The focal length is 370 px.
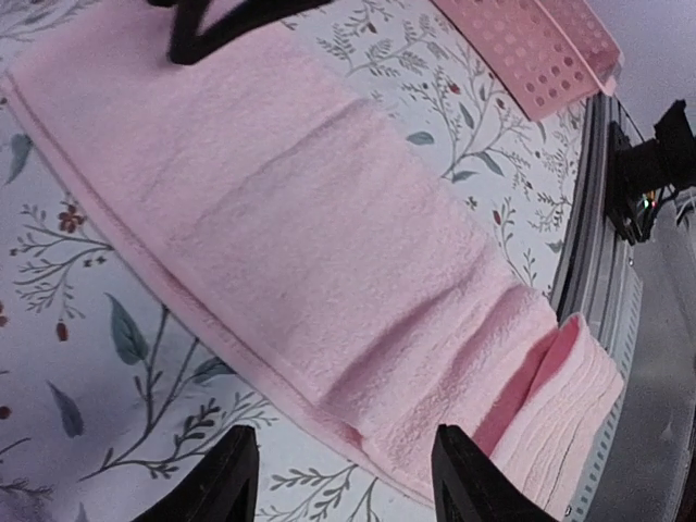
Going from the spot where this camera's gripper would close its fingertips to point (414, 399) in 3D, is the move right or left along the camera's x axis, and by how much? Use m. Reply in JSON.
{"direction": "right", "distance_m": 0.038}

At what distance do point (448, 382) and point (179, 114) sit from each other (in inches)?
8.15

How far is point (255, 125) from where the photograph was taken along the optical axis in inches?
7.26

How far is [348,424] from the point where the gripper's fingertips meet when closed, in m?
0.083

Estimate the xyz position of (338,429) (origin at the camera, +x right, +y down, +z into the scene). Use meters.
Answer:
(-0.003, 0.085, 0.168)

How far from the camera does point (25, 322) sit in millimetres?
117

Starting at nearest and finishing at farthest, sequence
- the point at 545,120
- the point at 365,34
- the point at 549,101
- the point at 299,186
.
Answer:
the point at 299,186
the point at 365,34
the point at 549,101
the point at 545,120

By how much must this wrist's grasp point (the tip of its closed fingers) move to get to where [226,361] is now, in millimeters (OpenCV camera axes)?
(-52, -5, 60)

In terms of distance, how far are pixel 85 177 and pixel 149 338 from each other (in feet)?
0.266

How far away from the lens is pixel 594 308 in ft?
0.944

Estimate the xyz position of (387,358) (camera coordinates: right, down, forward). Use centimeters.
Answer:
(2.2, 5.3, 18.7)

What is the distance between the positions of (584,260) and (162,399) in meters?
0.346

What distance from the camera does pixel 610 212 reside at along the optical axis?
0.335 metres

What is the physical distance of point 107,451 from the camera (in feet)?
0.396

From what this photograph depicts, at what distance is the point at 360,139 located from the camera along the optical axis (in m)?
0.212

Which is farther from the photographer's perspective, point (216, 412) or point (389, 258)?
point (389, 258)

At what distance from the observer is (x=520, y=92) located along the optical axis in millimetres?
291

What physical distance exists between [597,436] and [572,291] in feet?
0.459

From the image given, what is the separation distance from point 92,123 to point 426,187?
0.637ft

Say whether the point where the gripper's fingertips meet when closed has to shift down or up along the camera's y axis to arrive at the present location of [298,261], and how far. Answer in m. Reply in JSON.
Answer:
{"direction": "up", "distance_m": 0.049}

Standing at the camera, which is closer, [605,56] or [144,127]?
[144,127]

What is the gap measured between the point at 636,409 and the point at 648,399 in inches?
1.73

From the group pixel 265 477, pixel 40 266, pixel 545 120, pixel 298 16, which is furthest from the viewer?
pixel 545 120

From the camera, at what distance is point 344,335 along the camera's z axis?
180 millimetres

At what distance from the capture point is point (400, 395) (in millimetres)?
185

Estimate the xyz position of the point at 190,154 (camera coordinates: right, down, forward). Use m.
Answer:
(-0.075, -0.049, 0.166)

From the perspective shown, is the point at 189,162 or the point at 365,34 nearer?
the point at 189,162
